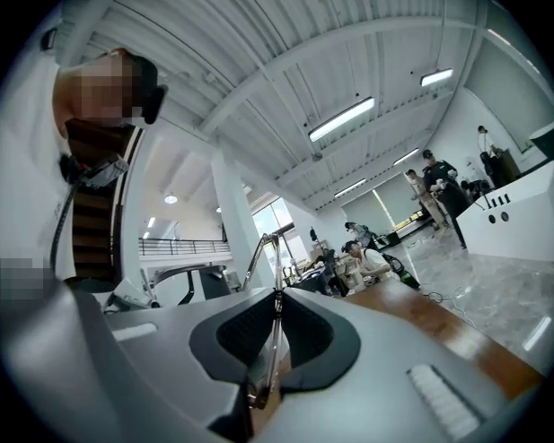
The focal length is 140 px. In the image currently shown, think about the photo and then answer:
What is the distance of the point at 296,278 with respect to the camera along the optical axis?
1735 millimetres

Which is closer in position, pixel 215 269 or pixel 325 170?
pixel 215 269

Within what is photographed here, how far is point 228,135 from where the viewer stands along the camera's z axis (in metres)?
1.699

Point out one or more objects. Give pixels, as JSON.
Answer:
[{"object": "glasses", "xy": [278, 264]}]

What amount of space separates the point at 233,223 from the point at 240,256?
324mm

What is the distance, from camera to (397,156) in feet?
10.346

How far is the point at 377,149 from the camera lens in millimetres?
3049

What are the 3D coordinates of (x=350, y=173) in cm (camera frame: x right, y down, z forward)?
(237.1, -155.3, 391.1)

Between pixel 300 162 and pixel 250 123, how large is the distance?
144.6 cm

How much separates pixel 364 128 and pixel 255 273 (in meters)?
3.197

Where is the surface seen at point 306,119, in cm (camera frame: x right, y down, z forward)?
(46.1, -160.6, 180.8)

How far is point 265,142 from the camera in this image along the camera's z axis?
2023 millimetres

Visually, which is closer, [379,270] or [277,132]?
[379,270]

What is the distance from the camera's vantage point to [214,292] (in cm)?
109.7

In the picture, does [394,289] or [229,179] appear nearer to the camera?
[394,289]

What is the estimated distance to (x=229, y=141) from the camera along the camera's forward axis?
1.752m

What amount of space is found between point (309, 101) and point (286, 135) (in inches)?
25.66

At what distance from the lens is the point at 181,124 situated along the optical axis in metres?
1.080
